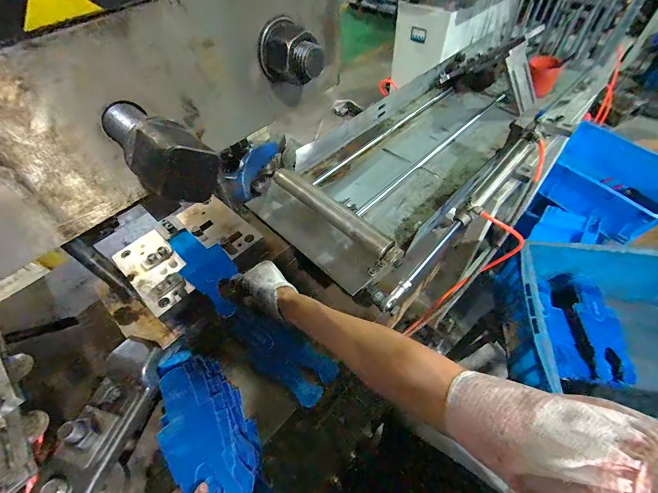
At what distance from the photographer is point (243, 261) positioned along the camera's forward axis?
489 millimetres

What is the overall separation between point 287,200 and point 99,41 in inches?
17.45

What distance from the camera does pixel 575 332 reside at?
59.0 cm

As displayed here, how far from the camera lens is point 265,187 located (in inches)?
24.65

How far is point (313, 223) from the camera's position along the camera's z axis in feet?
1.861

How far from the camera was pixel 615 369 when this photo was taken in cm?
55.7

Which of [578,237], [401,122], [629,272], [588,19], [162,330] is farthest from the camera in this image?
[588,19]

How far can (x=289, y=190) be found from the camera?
24.63 inches

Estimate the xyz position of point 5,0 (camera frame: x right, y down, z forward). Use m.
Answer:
(-0.144, -0.110, 0.137)

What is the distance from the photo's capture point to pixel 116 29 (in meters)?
0.164

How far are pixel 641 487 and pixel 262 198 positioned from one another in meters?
0.570

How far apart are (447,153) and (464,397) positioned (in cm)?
58.7

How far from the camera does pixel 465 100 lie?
85.3cm

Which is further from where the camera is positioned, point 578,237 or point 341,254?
point 578,237

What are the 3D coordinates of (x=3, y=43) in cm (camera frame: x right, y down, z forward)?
(-15.1, -9.4, 14.2)

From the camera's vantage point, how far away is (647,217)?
1.089m

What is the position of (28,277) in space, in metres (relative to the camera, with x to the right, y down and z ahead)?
(-0.639, 0.066, 0.652)

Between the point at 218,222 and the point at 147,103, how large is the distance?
1.171ft

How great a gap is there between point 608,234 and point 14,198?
1632mm

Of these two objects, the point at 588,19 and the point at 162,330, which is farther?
the point at 588,19

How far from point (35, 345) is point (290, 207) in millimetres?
472

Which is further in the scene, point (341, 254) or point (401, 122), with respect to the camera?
point (401, 122)

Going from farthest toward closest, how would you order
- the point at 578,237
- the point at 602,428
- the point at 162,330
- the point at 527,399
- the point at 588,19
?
the point at 588,19, the point at 578,237, the point at 162,330, the point at 527,399, the point at 602,428
